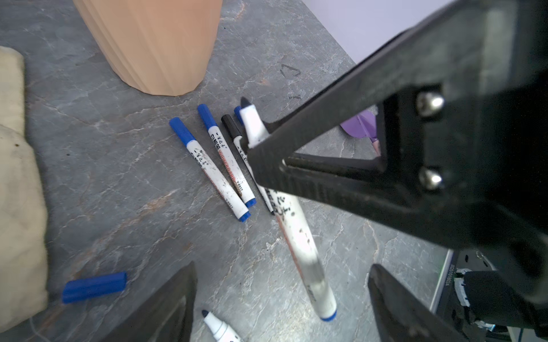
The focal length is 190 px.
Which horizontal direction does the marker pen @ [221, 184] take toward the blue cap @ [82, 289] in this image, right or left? Left
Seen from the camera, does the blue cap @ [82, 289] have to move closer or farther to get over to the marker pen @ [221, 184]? Farther
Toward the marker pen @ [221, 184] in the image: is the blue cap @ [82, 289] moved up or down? Up
